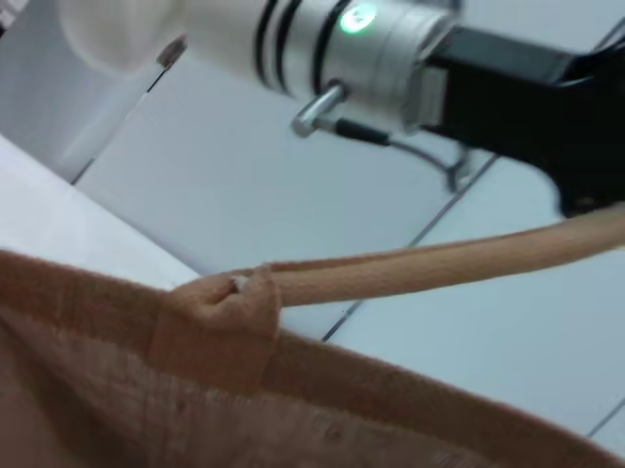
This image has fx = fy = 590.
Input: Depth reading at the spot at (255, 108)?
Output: Approx. 28.9in.
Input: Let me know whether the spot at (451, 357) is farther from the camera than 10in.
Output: Yes.
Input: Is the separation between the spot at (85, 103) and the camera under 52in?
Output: Yes.
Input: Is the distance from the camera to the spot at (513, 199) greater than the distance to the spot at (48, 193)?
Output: Yes.
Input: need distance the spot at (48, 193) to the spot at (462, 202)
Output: Approx. 19.8in.
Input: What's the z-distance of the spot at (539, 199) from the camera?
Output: Approx. 27.6in.
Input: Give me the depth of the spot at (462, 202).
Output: Approx. 31.2in.
